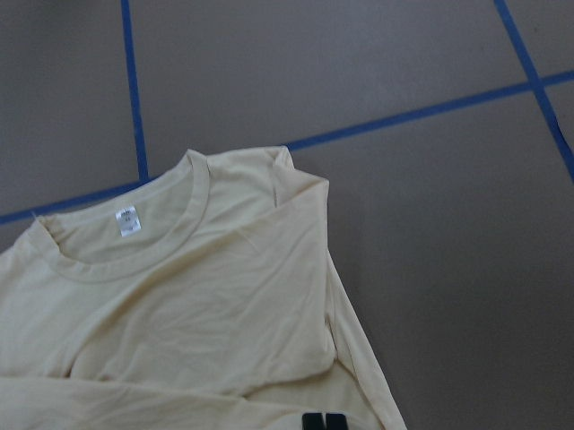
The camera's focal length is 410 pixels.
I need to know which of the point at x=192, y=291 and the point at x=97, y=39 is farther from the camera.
point at x=97, y=39
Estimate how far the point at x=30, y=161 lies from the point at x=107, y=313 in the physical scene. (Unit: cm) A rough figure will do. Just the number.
20
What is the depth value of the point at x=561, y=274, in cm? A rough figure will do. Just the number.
34
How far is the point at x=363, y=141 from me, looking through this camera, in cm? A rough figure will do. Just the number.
40
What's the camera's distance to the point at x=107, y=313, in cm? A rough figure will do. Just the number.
38
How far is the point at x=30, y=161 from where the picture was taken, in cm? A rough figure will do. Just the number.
46
